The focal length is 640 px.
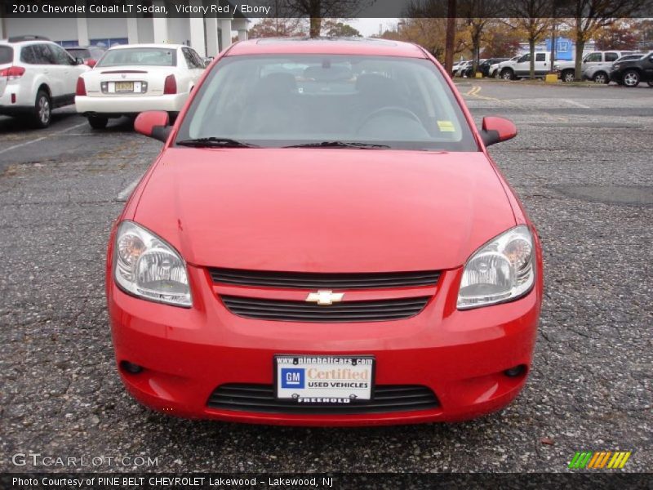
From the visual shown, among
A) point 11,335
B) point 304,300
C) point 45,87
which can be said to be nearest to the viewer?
point 304,300

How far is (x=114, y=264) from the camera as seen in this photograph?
91.8 inches

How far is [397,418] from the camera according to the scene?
2.09 metres

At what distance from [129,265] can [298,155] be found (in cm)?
97

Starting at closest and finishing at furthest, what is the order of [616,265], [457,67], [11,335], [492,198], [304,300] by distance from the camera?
[304,300] → [492,198] → [11,335] → [616,265] → [457,67]

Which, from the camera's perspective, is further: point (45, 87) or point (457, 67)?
point (457, 67)

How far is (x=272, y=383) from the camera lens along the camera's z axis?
2.04 m

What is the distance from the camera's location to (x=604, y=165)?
810 centimetres

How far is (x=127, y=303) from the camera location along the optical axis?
2.18 meters

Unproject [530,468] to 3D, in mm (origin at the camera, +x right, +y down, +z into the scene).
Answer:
(722, 788, 2258)

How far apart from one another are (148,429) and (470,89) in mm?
24284

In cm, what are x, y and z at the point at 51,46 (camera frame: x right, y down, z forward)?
(-532, -384, 1236)

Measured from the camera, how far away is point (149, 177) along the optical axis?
2721 millimetres

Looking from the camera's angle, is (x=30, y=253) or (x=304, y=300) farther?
(x=30, y=253)

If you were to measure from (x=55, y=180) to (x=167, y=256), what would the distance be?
557 centimetres

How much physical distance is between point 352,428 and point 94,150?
7.76 metres

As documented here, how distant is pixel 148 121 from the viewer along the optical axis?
145 inches

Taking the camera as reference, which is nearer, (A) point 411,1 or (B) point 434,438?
(B) point 434,438

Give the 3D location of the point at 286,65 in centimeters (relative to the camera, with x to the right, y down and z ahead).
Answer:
(-22, -99, 355)

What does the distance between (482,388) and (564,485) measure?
1.43 ft

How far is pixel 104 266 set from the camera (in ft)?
14.2

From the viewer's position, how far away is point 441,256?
2162mm

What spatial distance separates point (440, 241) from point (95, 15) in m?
35.9
